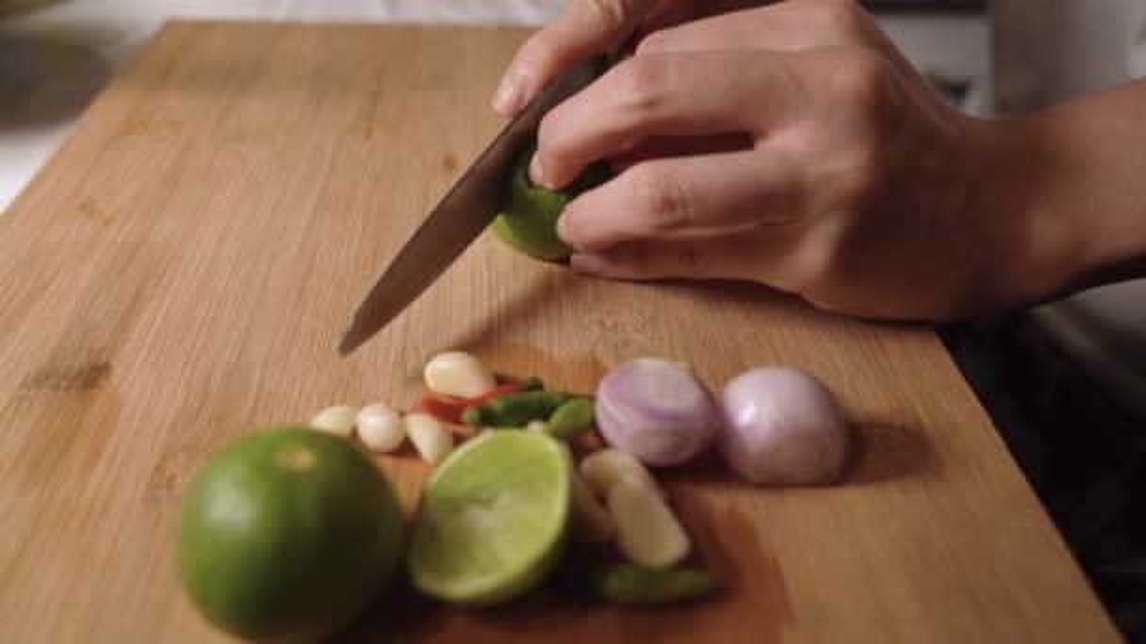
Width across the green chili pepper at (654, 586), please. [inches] 0.3 inches.
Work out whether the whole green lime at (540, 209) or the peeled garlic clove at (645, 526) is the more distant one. The whole green lime.
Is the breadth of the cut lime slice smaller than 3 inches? Yes.
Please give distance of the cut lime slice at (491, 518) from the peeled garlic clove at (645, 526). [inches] 1.4 inches.
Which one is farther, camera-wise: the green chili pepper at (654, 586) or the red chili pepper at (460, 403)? The red chili pepper.
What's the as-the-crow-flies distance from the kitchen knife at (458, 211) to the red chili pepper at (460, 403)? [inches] 2.5 inches.
